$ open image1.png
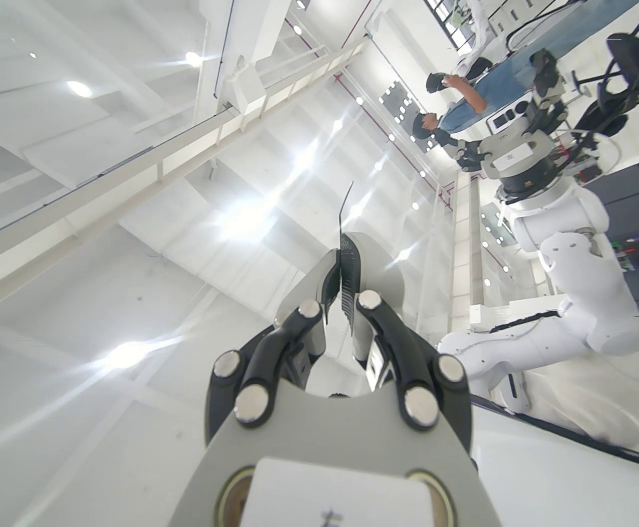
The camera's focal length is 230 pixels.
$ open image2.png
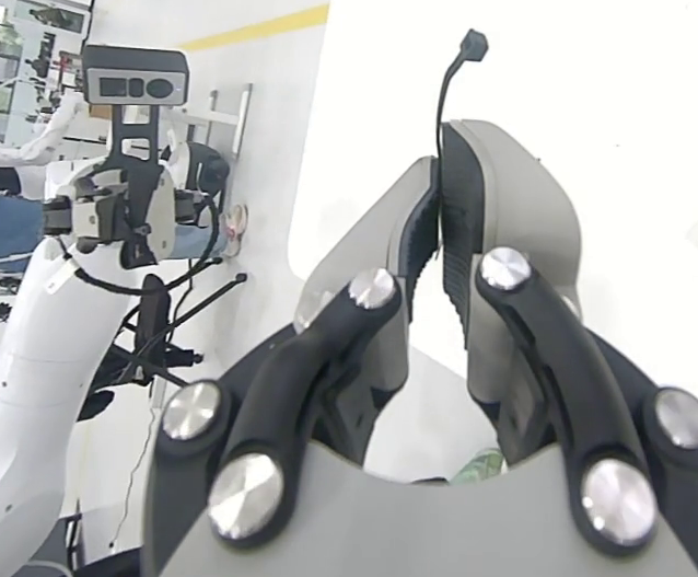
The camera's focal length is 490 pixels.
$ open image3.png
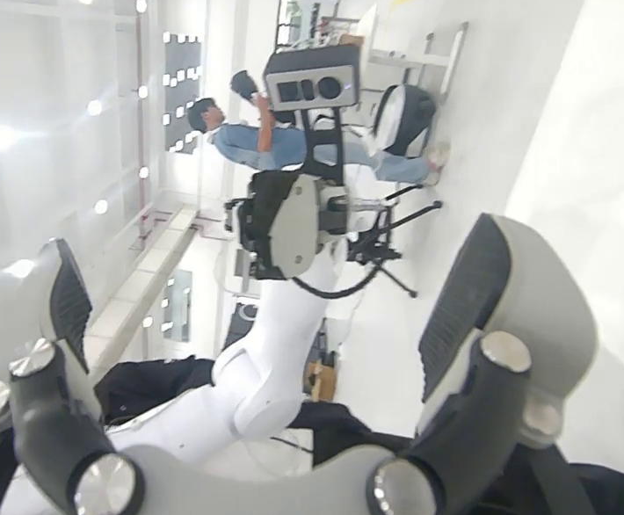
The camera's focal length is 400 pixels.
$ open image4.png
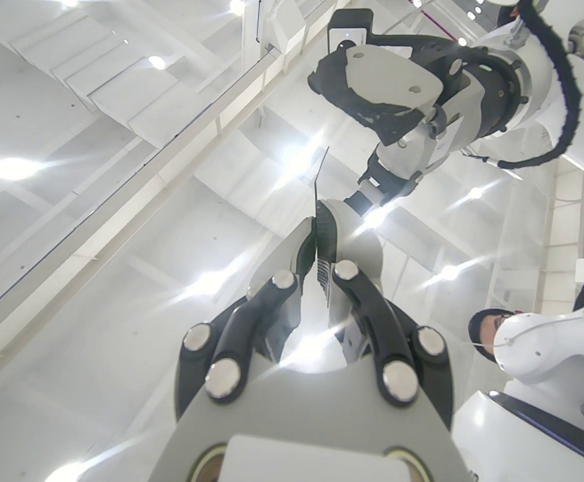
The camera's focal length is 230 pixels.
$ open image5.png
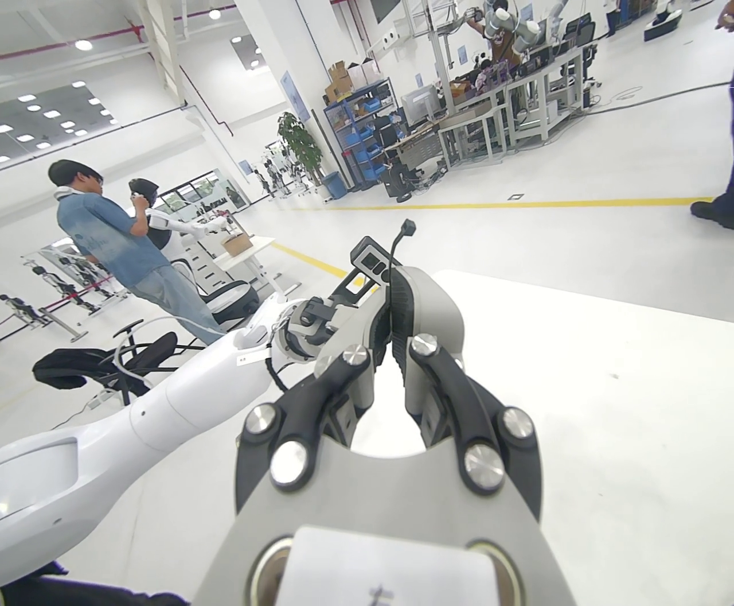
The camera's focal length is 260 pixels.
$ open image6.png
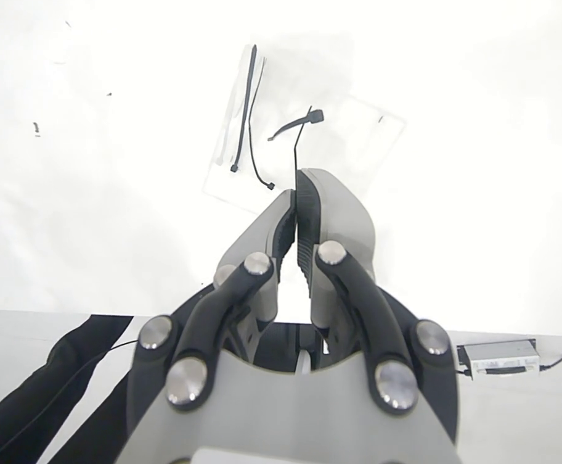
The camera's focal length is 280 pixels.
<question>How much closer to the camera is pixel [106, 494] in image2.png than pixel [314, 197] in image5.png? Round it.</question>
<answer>1.3 m</answer>
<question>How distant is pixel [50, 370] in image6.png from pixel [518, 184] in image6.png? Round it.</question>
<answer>1.2 m</answer>
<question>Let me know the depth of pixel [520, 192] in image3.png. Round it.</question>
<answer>0.6 m</answer>
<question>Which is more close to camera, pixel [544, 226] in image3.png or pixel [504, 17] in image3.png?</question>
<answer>Pixel [544, 226] in image3.png</answer>
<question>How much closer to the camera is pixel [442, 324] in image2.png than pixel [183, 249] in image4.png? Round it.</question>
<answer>4.2 m</answer>
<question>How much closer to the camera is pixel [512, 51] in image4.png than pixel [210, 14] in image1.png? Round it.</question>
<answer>3.8 m</answer>
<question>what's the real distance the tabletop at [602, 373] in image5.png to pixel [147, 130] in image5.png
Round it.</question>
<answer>7.9 m</answer>
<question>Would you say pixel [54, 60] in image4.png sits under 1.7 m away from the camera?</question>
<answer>No</answer>
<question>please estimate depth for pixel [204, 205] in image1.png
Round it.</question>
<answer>4.9 m</answer>
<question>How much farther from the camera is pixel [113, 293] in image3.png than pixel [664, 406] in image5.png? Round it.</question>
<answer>5.7 m</answer>
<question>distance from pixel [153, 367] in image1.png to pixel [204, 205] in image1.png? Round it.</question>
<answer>3.2 m</answer>
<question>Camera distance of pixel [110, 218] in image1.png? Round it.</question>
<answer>3.5 m</answer>
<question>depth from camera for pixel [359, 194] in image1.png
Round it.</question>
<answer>6.1 m</answer>
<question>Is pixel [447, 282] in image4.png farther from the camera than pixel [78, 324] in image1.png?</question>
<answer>Yes</answer>
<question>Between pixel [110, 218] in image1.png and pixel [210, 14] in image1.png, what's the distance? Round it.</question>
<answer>3.9 m</answer>
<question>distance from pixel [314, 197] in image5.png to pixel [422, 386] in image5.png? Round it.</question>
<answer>6.8 m</answer>
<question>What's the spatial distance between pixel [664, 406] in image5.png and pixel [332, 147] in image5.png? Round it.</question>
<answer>5.6 m</answer>
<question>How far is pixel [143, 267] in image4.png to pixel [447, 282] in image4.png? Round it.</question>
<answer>6.2 m</answer>
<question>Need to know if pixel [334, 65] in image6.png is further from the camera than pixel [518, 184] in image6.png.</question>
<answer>No</answer>
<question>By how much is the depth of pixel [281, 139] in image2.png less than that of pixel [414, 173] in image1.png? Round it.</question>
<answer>4.7 m</answer>
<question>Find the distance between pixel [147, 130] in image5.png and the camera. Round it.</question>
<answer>5.3 m</answer>
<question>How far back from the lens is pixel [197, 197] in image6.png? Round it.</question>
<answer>0.2 m</answer>
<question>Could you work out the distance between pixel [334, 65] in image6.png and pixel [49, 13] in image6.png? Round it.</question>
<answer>0.2 m</answer>
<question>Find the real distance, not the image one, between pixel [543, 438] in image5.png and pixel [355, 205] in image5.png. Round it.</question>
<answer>4.7 m</answer>
